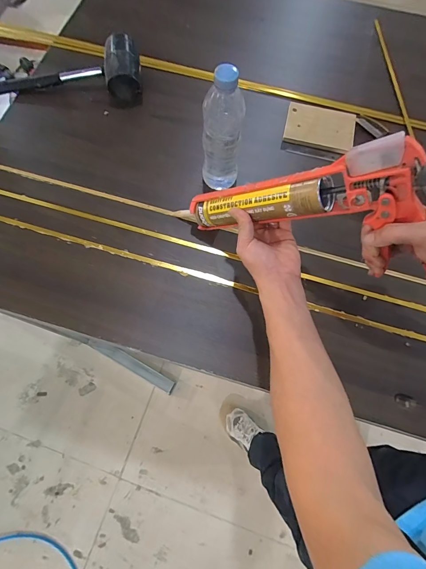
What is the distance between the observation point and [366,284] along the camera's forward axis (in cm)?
52.9

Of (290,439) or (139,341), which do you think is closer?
(290,439)

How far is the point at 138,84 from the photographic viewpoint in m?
0.611

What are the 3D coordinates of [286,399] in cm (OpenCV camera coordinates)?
(7.5, 11.7, 31.8)

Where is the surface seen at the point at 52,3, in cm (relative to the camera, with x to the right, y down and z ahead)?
(-80.3, -140.3, 151.7)

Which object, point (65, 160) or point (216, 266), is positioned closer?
point (216, 266)

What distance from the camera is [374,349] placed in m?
0.494

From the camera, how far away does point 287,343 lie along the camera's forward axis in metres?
0.358

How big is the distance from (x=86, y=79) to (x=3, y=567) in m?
1.531

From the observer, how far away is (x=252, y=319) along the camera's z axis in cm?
50.6

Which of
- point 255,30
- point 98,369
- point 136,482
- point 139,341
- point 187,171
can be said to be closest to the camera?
point 139,341

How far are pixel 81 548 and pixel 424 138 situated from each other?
1.605 metres

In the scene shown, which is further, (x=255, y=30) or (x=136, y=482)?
(x=136, y=482)

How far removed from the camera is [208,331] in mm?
498

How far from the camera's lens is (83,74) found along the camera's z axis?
628 mm

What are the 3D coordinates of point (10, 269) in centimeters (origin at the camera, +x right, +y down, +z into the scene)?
(-33.9, -2.5, 51.8)

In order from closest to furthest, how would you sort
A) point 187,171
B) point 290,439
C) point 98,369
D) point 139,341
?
1. point 290,439
2. point 139,341
3. point 187,171
4. point 98,369

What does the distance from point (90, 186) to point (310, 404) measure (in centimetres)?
51.8

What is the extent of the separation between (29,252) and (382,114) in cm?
74.9

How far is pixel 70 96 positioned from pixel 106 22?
0.855ft

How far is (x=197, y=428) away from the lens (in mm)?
1236

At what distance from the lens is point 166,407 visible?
48.87 inches

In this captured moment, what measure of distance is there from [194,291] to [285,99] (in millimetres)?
470
